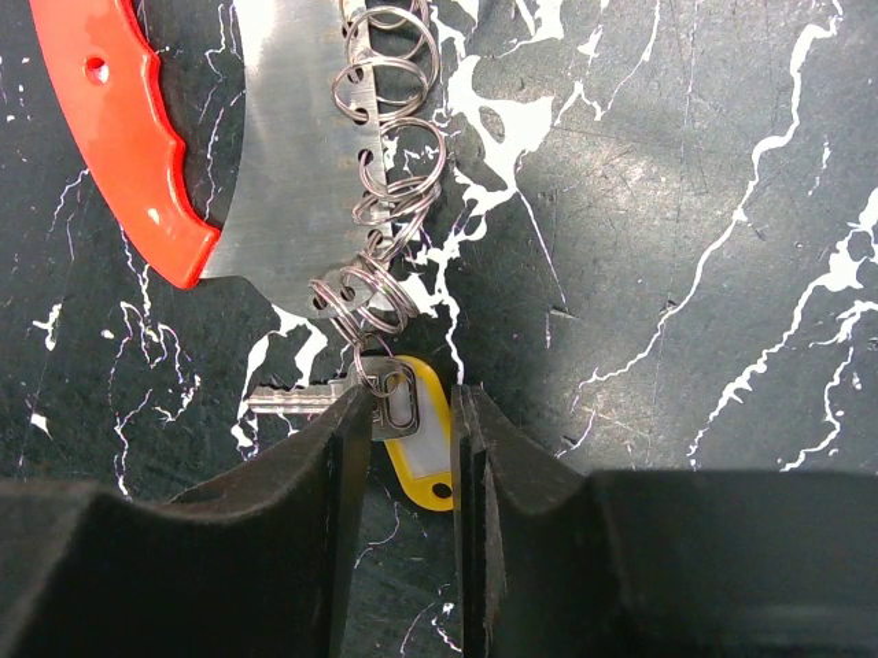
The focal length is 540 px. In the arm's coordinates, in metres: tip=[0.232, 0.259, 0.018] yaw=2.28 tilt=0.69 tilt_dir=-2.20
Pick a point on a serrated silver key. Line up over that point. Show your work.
Serrated silver key: at (394, 418)
Spot straight below the gripper: (412, 392)
Gap right in the picture ≈ -0.005 m
Gap up in the picture ≈ -0.007 m
Picture right, in the arm's axes = (cos(yaw), sin(yaw)) = (cos(2.28), sin(2.28)) = (-0.651, 0.759)
Picture up, in the arm's axes = (-sin(yaw), cos(yaw)) = (-0.759, -0.651)
Move = gap right * picture right + gap up * picture up = -0.005 * (-0.651, 0.759) + (-0.007) * (-0.759, -0.651) = (0.009, 0.001) m
Target = tip + move = (0.232, 0.259) + (0.009, 0.001) = (0.241, 0.260) m
Length of the move = sqrt(0.009^2 + 0.001^2) = 0.009 m
Lined up to begin with (within 0.02 m)? 0.009 < 0.02, so yes
